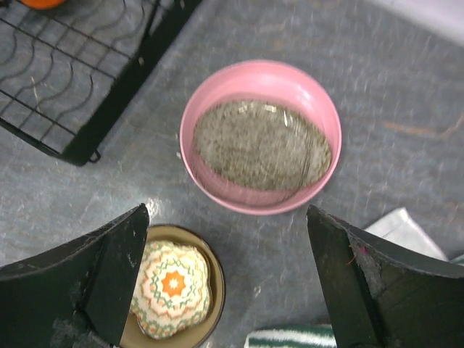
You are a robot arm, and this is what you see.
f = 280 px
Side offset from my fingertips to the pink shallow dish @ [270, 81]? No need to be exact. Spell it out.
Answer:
right: two inches
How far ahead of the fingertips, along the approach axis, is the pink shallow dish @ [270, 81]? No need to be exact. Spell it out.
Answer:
ten inches
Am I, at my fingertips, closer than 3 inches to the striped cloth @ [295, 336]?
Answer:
nope
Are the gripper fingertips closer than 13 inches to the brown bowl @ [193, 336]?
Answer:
yep
